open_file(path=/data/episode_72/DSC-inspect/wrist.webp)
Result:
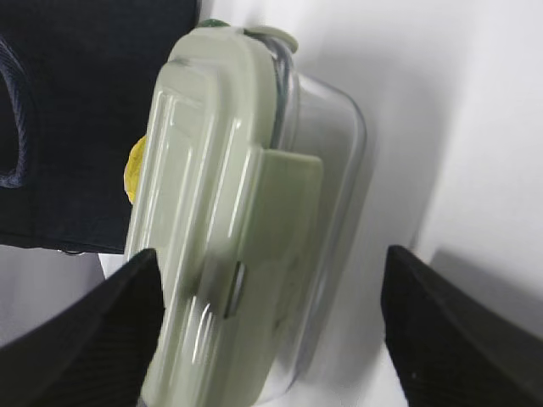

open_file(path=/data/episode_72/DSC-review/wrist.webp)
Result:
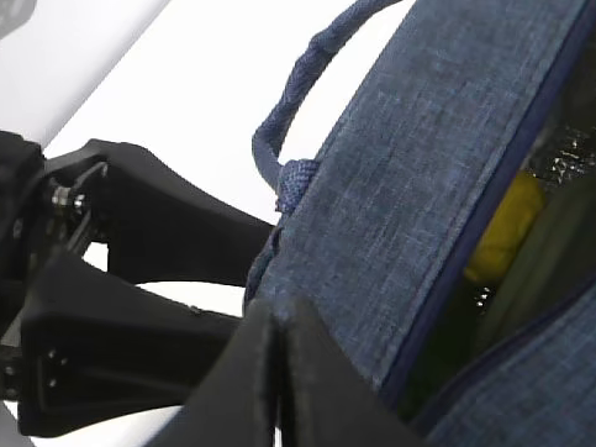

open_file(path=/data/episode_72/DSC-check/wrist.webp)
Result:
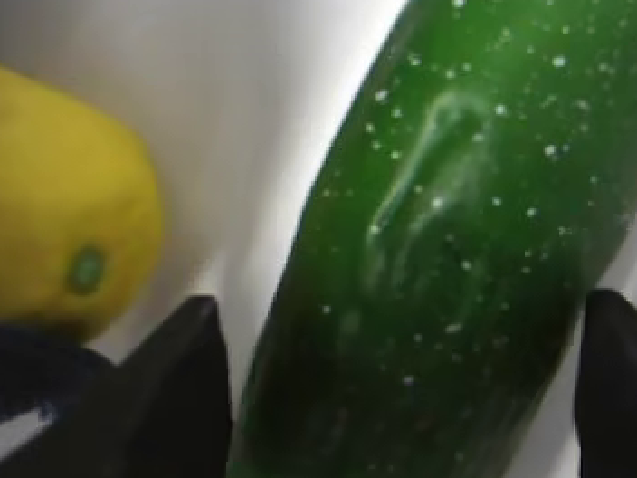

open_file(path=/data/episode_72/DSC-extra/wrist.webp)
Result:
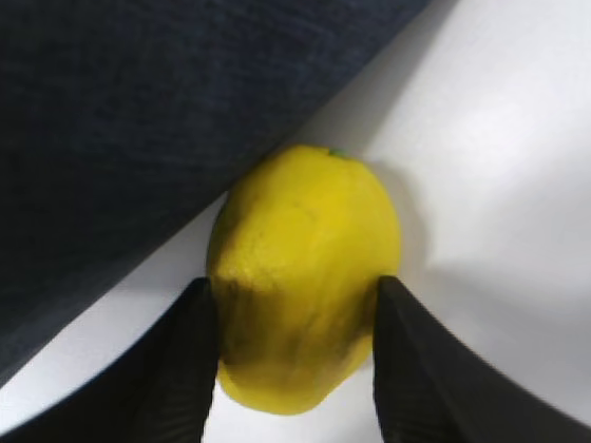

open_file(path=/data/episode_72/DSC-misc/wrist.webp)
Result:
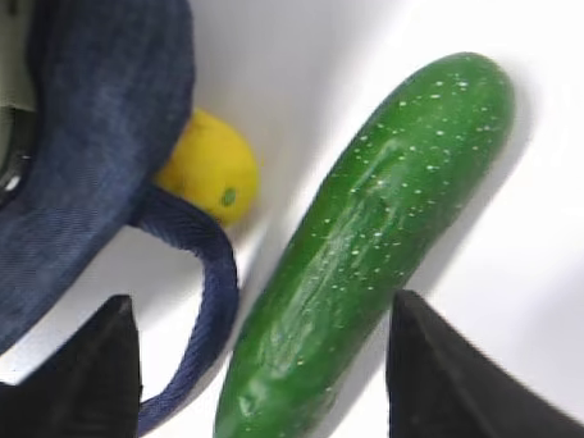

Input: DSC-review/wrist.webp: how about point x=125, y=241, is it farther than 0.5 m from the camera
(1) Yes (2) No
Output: (2) No
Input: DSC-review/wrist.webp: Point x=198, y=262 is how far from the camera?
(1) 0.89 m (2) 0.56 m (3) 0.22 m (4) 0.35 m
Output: (3) 0.22 m
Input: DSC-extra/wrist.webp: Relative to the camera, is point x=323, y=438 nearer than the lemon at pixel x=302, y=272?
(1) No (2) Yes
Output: (1) No
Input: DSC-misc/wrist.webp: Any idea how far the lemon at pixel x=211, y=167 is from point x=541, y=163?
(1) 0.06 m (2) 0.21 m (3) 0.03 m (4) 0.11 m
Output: (4) 0.11 m
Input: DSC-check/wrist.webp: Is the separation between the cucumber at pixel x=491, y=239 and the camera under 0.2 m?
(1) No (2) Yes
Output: (2) Yes
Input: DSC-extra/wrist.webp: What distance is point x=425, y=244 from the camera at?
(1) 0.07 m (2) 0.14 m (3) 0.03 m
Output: (2) 0.14 m
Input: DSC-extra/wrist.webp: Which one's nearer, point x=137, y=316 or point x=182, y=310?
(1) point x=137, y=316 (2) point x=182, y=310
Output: (2) point x=182, y=310
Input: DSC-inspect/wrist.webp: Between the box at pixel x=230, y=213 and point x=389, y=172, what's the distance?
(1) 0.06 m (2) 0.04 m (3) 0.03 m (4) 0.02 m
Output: (1) 0.06 m
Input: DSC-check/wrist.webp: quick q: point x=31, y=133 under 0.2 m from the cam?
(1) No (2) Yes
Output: (2) Yes
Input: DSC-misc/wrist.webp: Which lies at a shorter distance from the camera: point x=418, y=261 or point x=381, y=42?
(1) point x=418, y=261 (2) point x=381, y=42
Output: (1) point x=418, y=261
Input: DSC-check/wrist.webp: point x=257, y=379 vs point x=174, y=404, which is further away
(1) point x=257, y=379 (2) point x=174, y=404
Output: (1) point x=257, y=379
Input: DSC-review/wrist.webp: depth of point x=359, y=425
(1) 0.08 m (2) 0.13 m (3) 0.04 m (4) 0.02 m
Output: (1) 0.08 m
